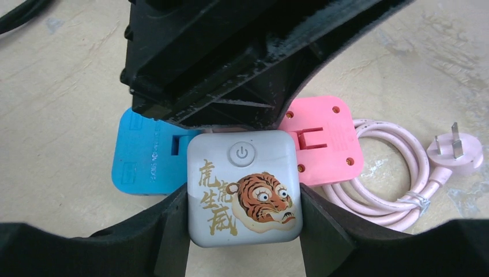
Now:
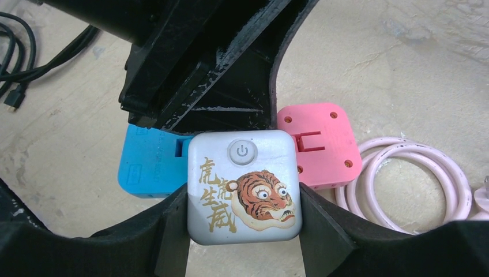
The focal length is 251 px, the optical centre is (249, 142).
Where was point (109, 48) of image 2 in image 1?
[70, 22]
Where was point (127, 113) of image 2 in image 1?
[98, 103]
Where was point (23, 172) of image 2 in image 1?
out of view
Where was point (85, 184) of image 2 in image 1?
[41, 189]
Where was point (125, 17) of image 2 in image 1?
moved
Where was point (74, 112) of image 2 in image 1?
[20, 98]
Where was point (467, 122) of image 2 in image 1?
[443, 129]
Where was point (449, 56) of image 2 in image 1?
[428, 69]
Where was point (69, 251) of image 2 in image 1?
on the gripper
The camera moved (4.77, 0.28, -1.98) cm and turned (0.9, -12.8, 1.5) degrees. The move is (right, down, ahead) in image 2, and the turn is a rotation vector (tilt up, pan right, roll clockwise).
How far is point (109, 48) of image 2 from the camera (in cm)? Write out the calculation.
Match in image 1: (70, 22)
Lens distortion: small
With the camera's turn undone = (70, 22) rotated by (-0.9, 12.8, -1.5) degrees = (142, 44)
Disparity in x = 142 − 109 = 33 px
Pixels from centre = 142 − 249 = -107 px
Depth = (focal length × move right − pixels from centre × move ahead) / disparity = (251 × 4.77 − (-107) × (-1.98)) / 33 = (1197.27 − 211.86) / 33 = 985.41 / 33 = 29.9 cm
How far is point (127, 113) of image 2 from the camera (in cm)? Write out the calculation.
Match in image 1: (98, 103)
Lens distortion: small
With the camera's turn undone = (98, 103) rotated by (-0.9, 12.8, -1.5) degrees = (166, 114)
Disparity in x = 166 − 127 = 39 px
Pixels from centre = 166 − 249 = -83 px
Depth = (focal length × move right − pixels from centre × move ahead) / disparity = (251 × 4.77 − (-83) × (-1.98)) / 39 = (1197.27 − 164.34) / 39 = 1032.93 / 39 = 26.5 cm
